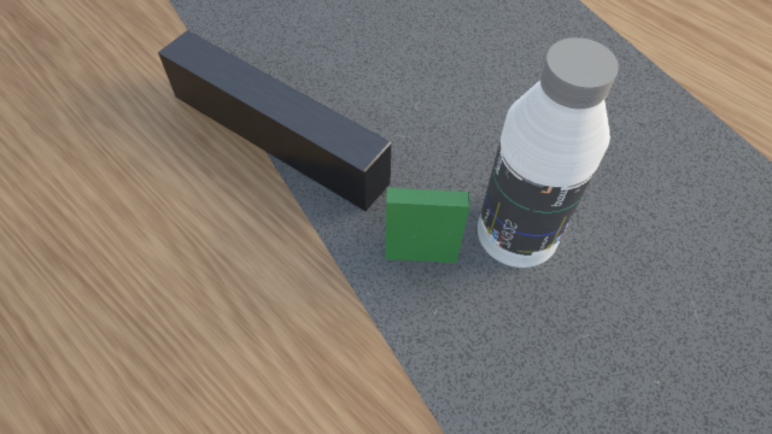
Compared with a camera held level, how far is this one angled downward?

57°

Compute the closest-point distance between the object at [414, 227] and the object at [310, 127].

27 mm

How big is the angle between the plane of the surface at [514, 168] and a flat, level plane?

89°

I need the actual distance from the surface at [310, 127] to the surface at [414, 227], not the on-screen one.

91 mm

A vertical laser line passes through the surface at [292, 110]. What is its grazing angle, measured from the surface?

90°

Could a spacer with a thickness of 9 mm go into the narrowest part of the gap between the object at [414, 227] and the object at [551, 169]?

yes

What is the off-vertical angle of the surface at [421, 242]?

0°

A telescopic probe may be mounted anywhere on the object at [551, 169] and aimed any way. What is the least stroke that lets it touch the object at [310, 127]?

61 mm

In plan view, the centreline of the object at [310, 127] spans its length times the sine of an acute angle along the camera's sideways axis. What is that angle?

56°

